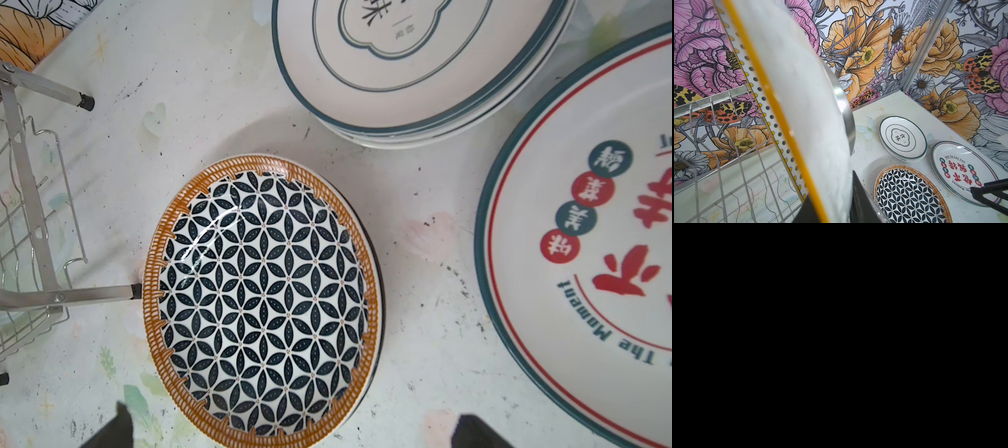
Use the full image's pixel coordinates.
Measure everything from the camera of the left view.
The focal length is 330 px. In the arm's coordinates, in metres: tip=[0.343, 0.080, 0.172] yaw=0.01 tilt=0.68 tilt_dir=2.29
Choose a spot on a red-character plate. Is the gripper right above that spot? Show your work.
Red-character plate: at (648, 240)
Going straight down, the gripper lands at: (381, 342)
Gap right in the picture ≈ 0.131 m
Gap up in the picture ≈ 0.055 m
Picture right, in the arm's axes = (cos(yaw), sin(yaw)) = (cos(0.01), sin(0.01)) = (1.000, 0.010)
Picture up, in the arm's axes = (-sin(yaw), cos(yaw)) = (-0.010, 1.000)
Move = gap right × picture right + gap up × picture up = 0.131 × (1.000, 0.010) + 0.055 × (-0.010, 1.000) = (0.130, 0.056) m
New position = tip + move = (0.343, 0.080) + (0.130, 0.056) = (0.473, 0.136) m
Length of the move = √(0.130² + 0.056²) = 0.142 m
Lined up (within 0.02 m)? 0.142 ≥ 0.02, so no
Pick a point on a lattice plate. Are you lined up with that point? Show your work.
Lattice plate: at (265, 306)
Going straight down, the gripper lands at: (381, 342)
Gap right in the picture ≈ -0.101 m
Gap up in the picture ≈ 0.010 m
Picture right, in the arm's axes = (cos(yaw), sin(yaw)) = (cos(0.01), sin(0.01)) = (1.000, 0.010)
Picture up, in the arm's axes = (-sin(yaw), cos(yaw)) = (-0.010, 1.000)
Move = gap right × picture right + gap up × picture up = -0.101 × (1.000, 0.010) + 0.010 × (-0.010, 1.000) = (-0.101, 0.009) m
New position = tip + move = (0.343, 0.080) + (-0.101, 0.009) = (0.242, 0.089) m
Length of the move = √((-0.101)² + 0.009²) = 0.101 m
Lined up (within 0.02 m)? 0.101 ≥ 0.02, so no
